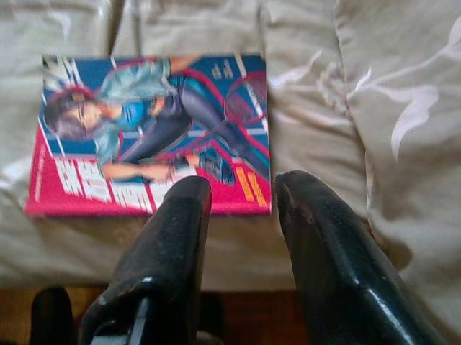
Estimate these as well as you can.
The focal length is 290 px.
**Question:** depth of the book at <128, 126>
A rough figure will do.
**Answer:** 26cm.

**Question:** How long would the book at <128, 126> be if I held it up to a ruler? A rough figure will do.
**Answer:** 21cm.

